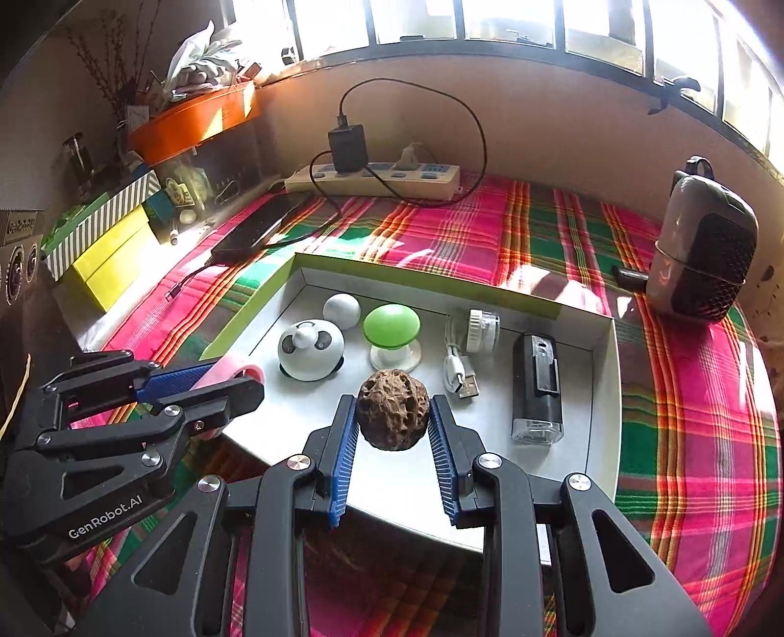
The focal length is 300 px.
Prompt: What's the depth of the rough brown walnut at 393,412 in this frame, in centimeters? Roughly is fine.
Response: 10 centimeters

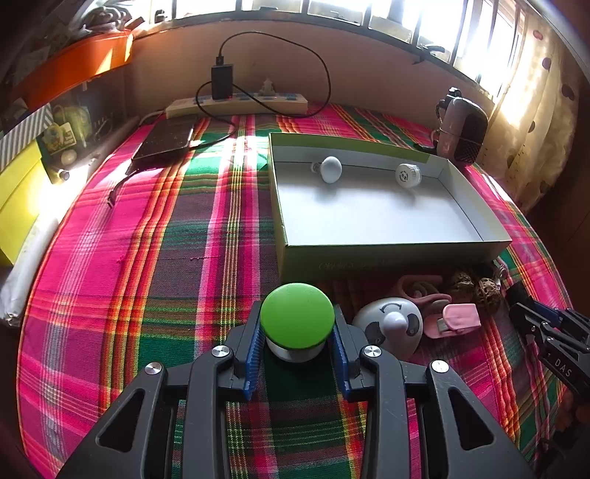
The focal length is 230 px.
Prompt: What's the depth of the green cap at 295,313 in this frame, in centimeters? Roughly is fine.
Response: 10 centimeters

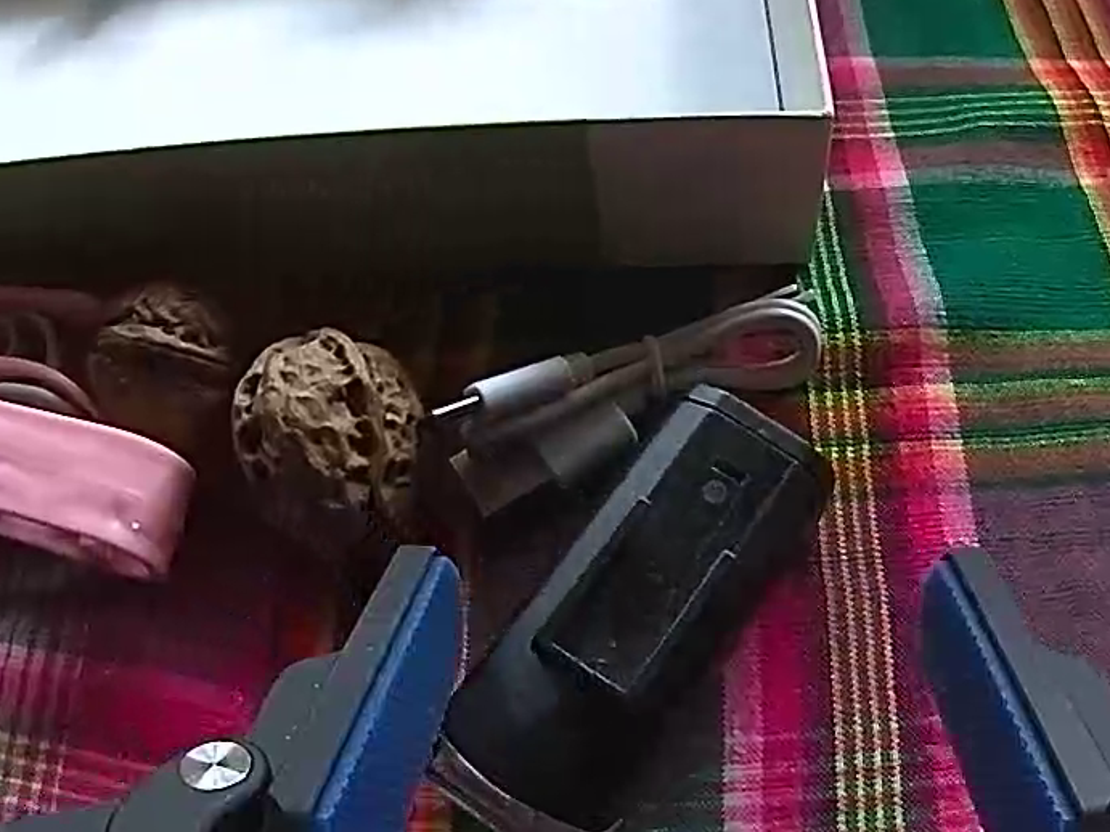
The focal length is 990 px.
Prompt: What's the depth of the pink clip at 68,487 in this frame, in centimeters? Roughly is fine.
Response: 12 centimeters

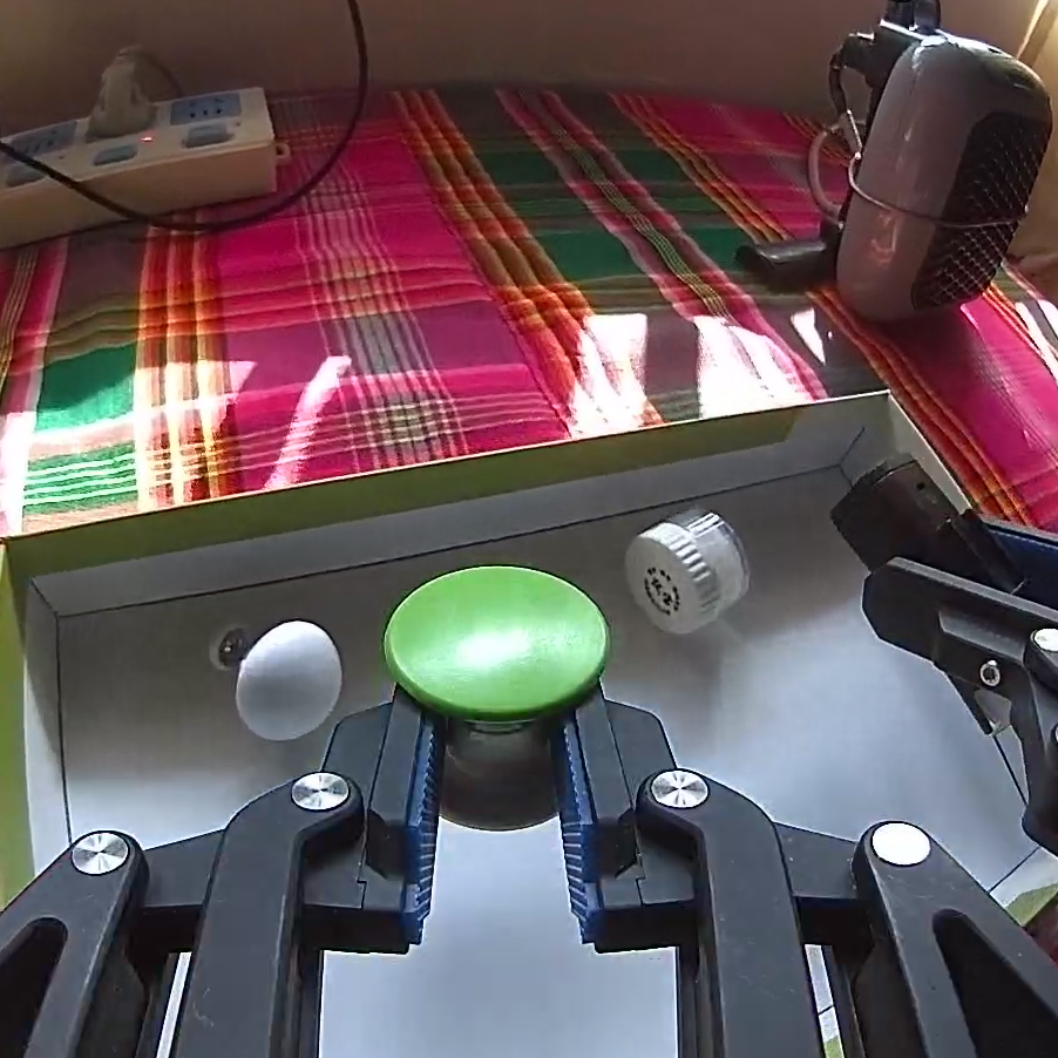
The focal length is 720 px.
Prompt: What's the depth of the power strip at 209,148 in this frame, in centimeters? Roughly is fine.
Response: 26 centimeters

